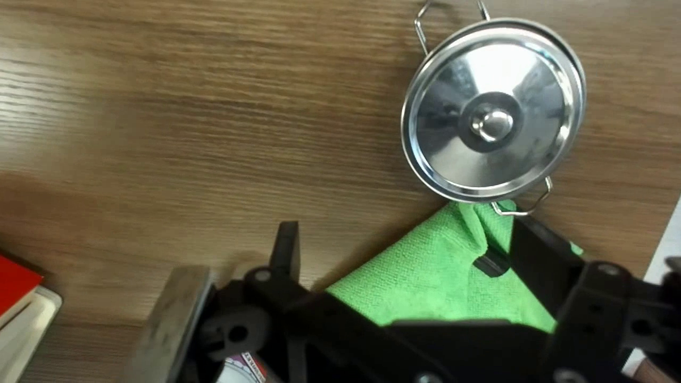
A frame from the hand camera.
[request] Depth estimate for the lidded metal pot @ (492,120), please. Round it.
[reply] 23 cm.
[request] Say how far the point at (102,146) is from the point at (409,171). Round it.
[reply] 21 cm.
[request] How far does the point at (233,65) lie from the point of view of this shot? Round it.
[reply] 25 cm.
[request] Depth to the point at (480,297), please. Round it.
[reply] 30 cm.
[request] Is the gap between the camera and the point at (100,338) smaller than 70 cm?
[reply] Yes.
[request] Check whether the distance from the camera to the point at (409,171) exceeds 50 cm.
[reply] No.
